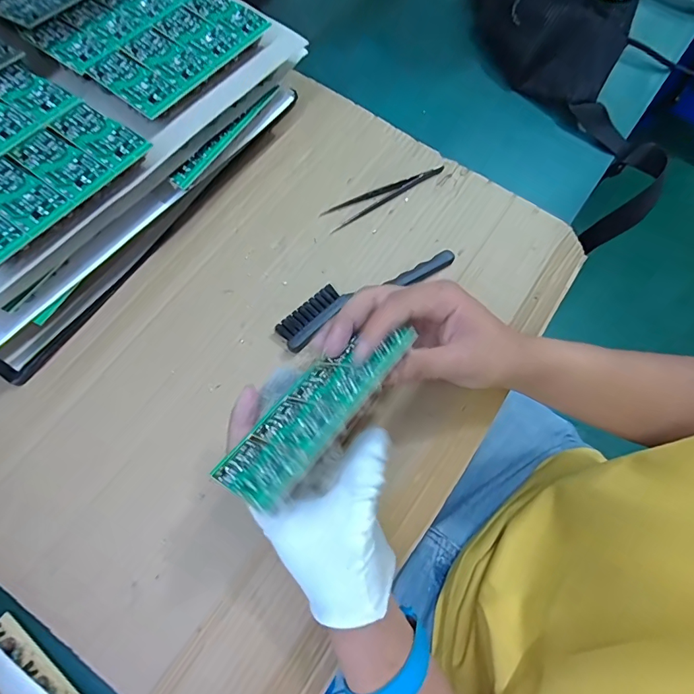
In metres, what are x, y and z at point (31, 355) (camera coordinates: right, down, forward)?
(-0.243, 0.007, 0.332)

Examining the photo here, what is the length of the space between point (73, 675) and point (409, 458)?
271 millimetres

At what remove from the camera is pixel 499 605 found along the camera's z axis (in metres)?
0.370

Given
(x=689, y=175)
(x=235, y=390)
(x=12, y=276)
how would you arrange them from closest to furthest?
(x=12, y=276) < (x=235, y=390) < (x=689, y=175)

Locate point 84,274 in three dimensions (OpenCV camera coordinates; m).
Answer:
(-0.207, -0.058, 0.339)

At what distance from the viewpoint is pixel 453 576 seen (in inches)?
17.29

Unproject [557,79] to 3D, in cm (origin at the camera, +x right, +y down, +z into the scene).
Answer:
(21.8, -27.7, 44.5)

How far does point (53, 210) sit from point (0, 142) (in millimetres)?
73

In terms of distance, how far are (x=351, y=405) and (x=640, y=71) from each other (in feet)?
1.776

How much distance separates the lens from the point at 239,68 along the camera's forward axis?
36.4 centimetres

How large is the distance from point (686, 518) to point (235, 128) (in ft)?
1.424

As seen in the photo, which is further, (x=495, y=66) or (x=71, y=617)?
(x=495, y=66)

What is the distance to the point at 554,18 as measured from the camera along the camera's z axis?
437 millimetres

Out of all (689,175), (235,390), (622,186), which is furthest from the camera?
(689,175)

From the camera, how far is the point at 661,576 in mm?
245

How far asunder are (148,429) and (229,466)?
11.5 cm

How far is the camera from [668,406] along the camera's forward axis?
337 mm

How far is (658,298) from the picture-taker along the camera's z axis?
4.262ft

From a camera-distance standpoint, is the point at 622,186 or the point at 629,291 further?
the point at 629,291

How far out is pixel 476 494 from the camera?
49.3 centimetres

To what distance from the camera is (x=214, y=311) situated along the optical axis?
370 millimetres

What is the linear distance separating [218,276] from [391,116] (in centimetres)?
28.4
